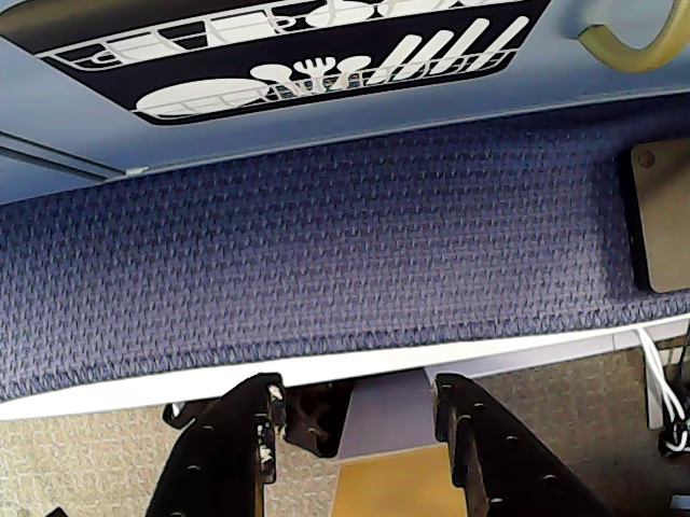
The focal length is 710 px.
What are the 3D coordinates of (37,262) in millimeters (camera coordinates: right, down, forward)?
(-143, 3, 295)

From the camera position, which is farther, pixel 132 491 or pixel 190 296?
pixel 132 491

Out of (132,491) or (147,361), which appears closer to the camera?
(147,361)

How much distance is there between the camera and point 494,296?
0.299 m

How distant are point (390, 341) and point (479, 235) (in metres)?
0.059

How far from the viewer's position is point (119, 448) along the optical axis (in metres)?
0.877

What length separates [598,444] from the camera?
880 millimetres

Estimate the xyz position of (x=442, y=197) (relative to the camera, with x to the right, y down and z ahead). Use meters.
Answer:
(0.030, -0.024, 0.294)

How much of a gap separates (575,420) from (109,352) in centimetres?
70.2

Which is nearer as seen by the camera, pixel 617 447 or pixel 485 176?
pixel 485 176

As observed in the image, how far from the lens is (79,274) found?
0.296m

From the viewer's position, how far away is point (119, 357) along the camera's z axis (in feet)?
0.987

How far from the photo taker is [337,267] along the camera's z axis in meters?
0.296

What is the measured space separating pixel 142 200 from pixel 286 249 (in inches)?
2.50

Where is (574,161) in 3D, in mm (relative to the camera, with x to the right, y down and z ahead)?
(86, -39, 293)

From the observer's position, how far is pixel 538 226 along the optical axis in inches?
11.65

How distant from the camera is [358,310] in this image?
0.299m

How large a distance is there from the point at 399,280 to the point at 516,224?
0.179 ft

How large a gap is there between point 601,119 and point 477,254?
7.8cm

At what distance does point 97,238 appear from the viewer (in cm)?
29.4
